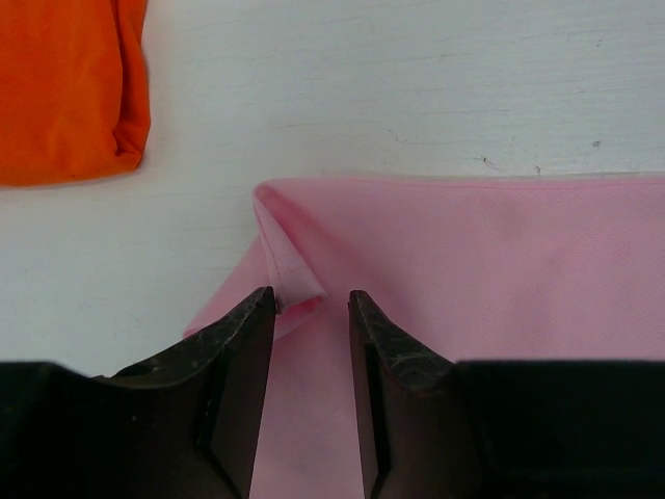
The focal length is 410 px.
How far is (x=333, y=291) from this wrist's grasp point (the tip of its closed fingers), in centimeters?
2.4

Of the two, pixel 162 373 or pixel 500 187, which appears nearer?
pixel 162 373

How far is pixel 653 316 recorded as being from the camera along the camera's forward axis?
13.8 centimetres

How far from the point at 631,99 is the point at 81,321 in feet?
0.847

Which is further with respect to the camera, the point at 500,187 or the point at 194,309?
the point at 194,309

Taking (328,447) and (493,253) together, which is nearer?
(493,253)

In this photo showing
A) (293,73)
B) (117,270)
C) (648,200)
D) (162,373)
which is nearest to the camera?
(162,373)

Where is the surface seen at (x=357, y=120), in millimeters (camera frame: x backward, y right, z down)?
(-165, 14, -54)

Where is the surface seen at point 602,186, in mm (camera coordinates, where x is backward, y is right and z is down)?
(-141, 97, -23)

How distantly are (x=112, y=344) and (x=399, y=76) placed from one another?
185 mm

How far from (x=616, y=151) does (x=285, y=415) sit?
164 millimetres

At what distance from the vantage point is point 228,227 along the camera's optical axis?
18.4 centimetres

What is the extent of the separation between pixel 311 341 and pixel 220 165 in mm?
88

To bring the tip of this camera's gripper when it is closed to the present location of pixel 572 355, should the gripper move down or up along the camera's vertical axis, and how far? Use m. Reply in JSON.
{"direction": "down", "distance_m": 0.020}

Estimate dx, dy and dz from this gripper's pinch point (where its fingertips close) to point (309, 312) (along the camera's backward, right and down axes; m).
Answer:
(-0.025, -0.001, 0.008)

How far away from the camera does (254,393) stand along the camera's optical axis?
119 mm

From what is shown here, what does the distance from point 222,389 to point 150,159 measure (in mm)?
147

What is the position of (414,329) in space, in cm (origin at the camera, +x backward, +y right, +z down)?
(-16.2, 3.6, 3.0)

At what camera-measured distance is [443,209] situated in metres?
0.157

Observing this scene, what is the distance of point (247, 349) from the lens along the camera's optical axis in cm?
10.9

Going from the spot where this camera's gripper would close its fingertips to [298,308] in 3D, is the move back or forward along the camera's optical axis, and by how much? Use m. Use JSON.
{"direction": "forward", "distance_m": 0.026}

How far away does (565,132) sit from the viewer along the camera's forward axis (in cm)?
14.4

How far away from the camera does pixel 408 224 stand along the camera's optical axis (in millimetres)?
160

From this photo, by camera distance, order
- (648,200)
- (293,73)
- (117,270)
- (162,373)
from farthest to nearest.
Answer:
1. (117,270)
2. (293,73)
3. (648,200)
4. (162,373)

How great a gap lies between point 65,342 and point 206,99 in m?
0.147

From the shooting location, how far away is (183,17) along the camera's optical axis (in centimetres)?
18.7

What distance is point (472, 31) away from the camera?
152 mm
